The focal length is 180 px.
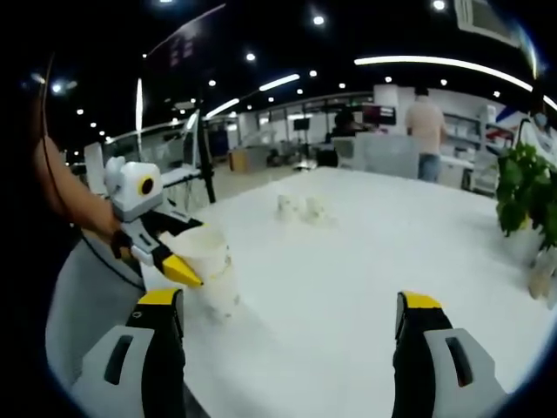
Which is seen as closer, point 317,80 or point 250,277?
point 250,277

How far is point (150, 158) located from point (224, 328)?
6.930 metres

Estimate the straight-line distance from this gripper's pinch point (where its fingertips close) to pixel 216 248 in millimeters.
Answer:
113

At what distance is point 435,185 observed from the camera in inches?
30.23

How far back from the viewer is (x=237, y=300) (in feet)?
0.804

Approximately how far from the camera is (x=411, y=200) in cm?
60.1

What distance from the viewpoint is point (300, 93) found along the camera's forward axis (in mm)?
5170

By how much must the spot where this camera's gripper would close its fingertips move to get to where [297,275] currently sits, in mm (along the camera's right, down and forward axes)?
(7, 62, 196)

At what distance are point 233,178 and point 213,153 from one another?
1.569m

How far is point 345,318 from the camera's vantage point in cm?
22.4

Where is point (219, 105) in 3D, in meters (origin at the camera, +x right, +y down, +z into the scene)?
(-2.318, -3.653, 5.308)

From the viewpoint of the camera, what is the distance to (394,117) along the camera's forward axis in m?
2.369

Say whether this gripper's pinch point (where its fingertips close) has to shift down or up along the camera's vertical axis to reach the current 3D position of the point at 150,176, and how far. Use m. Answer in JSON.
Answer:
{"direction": "up", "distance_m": 0.101}

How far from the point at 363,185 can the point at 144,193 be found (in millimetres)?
852

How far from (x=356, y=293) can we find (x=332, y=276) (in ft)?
0.191

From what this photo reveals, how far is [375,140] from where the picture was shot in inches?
39.96

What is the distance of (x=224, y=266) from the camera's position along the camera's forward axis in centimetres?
20.4

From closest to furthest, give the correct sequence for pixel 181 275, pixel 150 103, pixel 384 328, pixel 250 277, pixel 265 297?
pixel 181 275, pixel 384 328, pixel 265 297, pixel 250 277, pixel 150 103

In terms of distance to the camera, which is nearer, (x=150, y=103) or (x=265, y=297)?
(x=265, y=297)

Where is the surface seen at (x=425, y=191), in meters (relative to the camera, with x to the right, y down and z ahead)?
(0.661, -0.099, 0.701)

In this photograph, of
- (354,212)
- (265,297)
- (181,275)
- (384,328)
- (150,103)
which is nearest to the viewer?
(181,275)

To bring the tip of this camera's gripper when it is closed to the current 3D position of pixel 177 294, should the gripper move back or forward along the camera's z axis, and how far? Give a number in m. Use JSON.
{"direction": "back", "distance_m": 0.038}

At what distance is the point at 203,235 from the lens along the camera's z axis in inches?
8.62

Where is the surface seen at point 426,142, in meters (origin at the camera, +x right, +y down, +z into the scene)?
(1.602, -0.795, 1.555)

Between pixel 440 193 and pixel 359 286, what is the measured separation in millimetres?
746

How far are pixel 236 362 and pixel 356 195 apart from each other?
0.674m

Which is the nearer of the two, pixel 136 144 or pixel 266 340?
pixel 266 340
